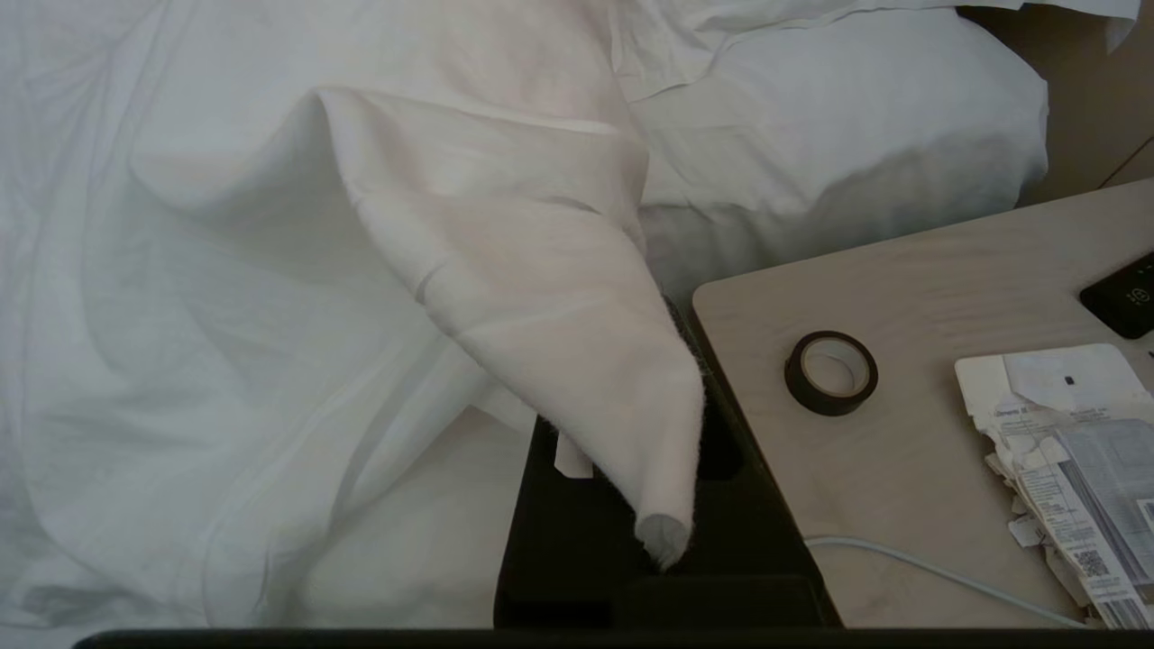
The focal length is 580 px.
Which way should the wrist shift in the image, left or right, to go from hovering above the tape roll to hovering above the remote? right
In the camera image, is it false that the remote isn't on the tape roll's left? no
